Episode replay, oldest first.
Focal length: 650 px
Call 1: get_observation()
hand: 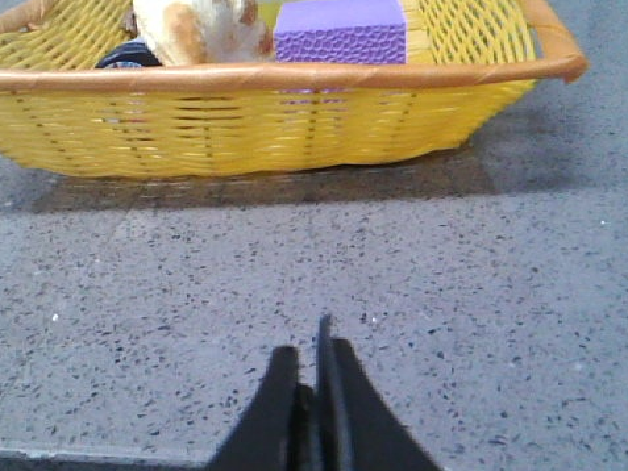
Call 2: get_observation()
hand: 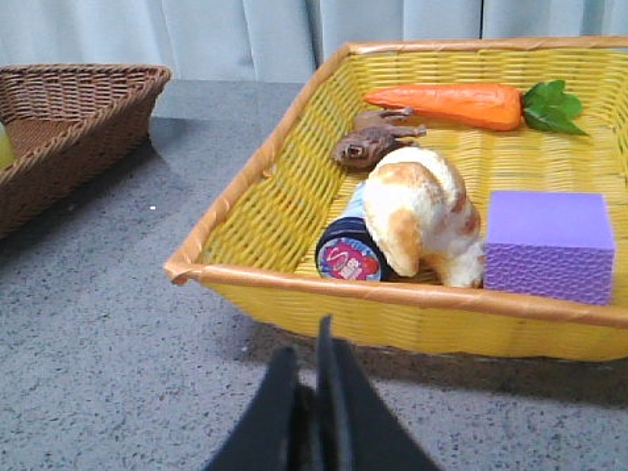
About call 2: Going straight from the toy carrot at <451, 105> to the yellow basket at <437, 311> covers 0.311 metres.
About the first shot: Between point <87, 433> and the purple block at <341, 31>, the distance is 0.194 metres.
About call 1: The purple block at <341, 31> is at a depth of 0.288 metres.
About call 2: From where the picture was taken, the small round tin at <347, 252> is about 0.382 metres away.
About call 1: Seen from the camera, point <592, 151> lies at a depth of 0.330 metres.
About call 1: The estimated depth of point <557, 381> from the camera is 0.202 metres.
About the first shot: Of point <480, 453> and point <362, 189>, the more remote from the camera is point <362, 189>.
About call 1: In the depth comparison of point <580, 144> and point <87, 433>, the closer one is point <87, 433>.
